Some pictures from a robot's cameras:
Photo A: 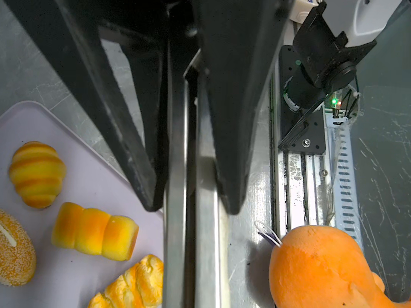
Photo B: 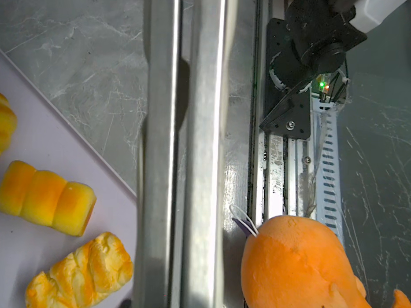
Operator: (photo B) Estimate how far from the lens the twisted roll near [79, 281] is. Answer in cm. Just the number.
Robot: 30.3
